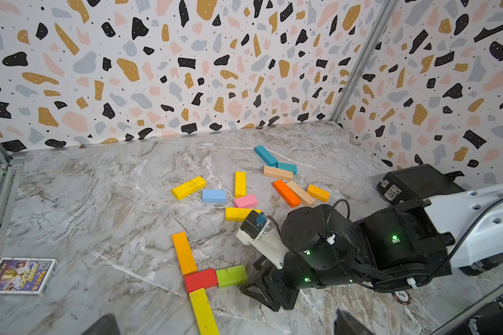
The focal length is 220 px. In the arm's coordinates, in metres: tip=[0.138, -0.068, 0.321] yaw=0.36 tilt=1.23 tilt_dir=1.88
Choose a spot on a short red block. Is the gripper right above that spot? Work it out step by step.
Short red block: at (204, 279)
Going straight down, the gripper lands: below the image
Offset right in the image: about 0.002 m
Offset up in the image: about 0.154 m
Image right, in the arm's axes = (cos(yaw), sin(yaw)) = (cos(0.36), sin(0.36)) = (0.936, 0.352)
Image up, in the arm's axes = (-sin(yaw), cos(yaw)) = (-0.352, 0.936)
Move = offset right * image right + offset up * image up = 0.002 * (0.936, 0.352) + 0.154 * (-0.352, 0.936) = (-0.052, 0.145) m
Goal = tip + move = (0.138, -0.068) + (-0.052, 0.145) = (0.086, 0.077) m
Distance to move = sqrt((-0.052)^2 + 0.145^2) = 0.154 m
Lined up (within 0.02 m)? 0.154 >= 0.02, so no
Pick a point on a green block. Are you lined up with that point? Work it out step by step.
Green block: at (232, 275)
Going straight down, the gripper lands: below the image
Offset right in the image: about 0.058 m
Offset up in the image: about 0.164 m
Image right, in the arm's axes = (cos(yaw), sin(yaw)) = (cos(0.36), sin(0.36)) = (0.936, 0.352)
Image up, in the arm's axes = (-sin(yaw), cos(yaw)) = (-0.352, 0.936)
Move = offset right * image right + offset up * image up = 0.058 * (0.936, 0.352) + 0.164 * (-0.352, 0.936) = (-0.003, 0.174) m
Goal = tip + move = (0.138, -0.068) + (-0.003, 0.174) = (0.135, 0.106) m
Distance to move = sqrt((-0.003)^2 + 0.174^2) = 0.174 m
Lined up (within 0.02 m)? 0.174 >= 0.02, so no
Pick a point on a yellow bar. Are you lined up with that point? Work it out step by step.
Yellow bar: at (180, 242)
Going straight down, the gripper lands: below the image
Offset right in the image: about -0.052 m
Offset up in the image: about 0.227 m
Image right, in the arm's axes = (cos(yaw), sin(yaw)) = (cos(0.36), sin(0.36)) = (0.936, 0.352)
Image up, in the arm's axes = (-sin(yaw), cos(yaw)) = (-0.352, 0.936)
Move = offset right * image right + offset up * image up = -0.052 * (0.936, 0.352) + 0.227 * (-0.352, 0.936) = (-0.129, 0.194) m
Goal = tip + move = (0.138, -0.068) + (-0.129, 0.194) = (0.009, 0.126) m
Distance to move = sqrt((-0.129)^2 + 0.194^2) = 0.233 m
Lined up (within 0.02 m)? 0.233 >= 0.02, so no
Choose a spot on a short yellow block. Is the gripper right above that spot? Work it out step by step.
Short yellow block: at (234, 213)
Going straight down, the gripper lands: below the image
Offset right in the image: about 0.064 m
Offset up in the image: about 0.309 m
Image right, in the arm's axes = (cos(yaw), sin(yaw)) = (cos(0.36), sin(0.36)) = (0.936, 0.352)
Image up, in the arm's axes = (-sin(yaw), cos(yaw)) = (-0.352, 0.936)
Move = offset right * image right + offset up * image up = 0.064 * (0.936, 0.352) + 0.309 * (-0.352, 0.936) = (-0.049, 0.312) m
Goal = tip + move = (0.138, -0.068) + (-0.049, 0.312) = (0.089, 0.244) m
Distance to move = sqrt((-0.049)^2 + 0.312^2) = 0.316 m
Lined up (within 0.02 m)? 0.316 >= 0.02, so no
